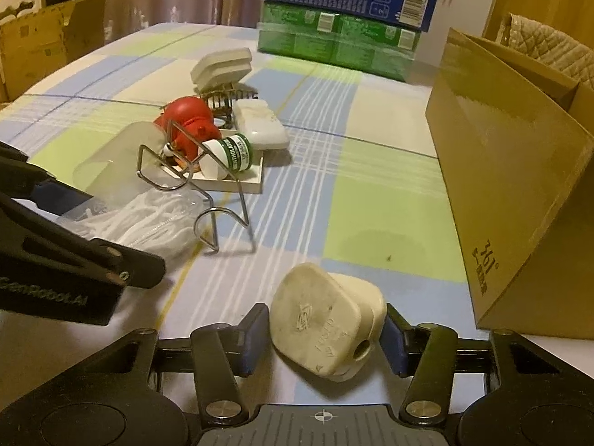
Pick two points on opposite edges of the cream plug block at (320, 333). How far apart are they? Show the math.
Real span: about 3.8 cm
Edges: (308, 370), (340, 274)
Span in pixels = sqrt((340 - 308)^2 + (370 - 274)^2) = 101 px
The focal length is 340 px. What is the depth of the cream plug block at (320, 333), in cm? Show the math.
Distance from the camera = focal length * real span / span in pixels = 340 * 3.8 / 101 = 12.8 cm
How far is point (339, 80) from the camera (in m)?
0.474
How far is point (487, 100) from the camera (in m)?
0.219
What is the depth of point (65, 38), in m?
0.762
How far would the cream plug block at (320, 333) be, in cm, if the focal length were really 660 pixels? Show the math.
Distance from the camera = focal length * real span / span in pixels = 660 * 3.8 / 101 = 24.8 cm
